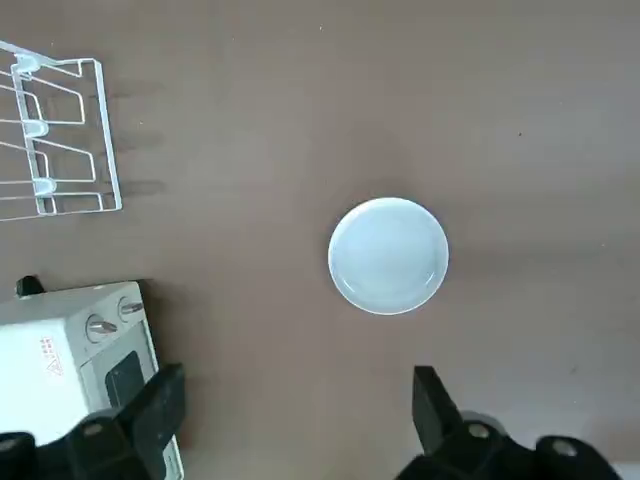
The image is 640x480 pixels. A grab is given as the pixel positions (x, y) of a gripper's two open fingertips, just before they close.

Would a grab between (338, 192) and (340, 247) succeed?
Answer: No

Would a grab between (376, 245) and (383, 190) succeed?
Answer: Yes

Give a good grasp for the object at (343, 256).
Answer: [[393, 251], [426, 203]]

